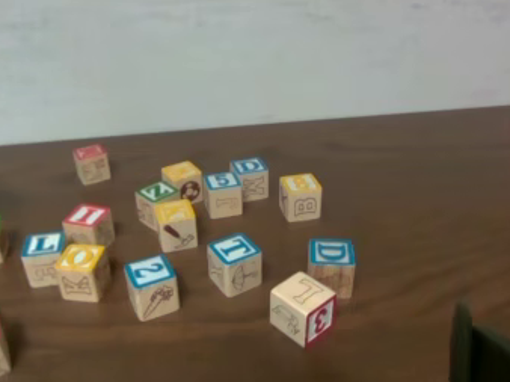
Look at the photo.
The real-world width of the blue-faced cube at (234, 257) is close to 4.0cm.
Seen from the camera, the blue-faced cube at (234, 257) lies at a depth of 34.4cm.
